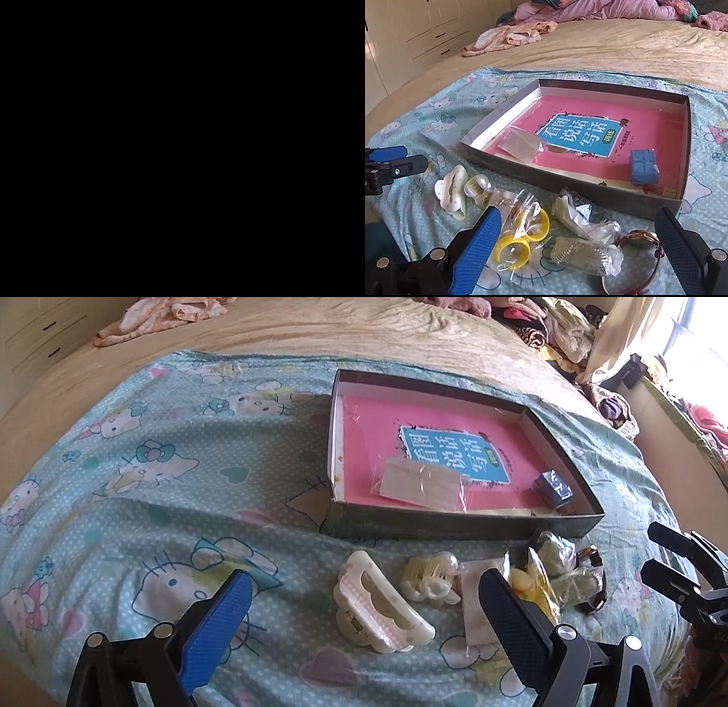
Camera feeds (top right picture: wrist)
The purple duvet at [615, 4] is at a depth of 117 centimetres.
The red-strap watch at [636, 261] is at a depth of 17 centimetres.
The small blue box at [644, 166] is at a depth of 22 centimetres.
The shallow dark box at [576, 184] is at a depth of 21 centimetres.
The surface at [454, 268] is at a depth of 7 centimetres.
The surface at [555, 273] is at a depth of 18 centimetres.
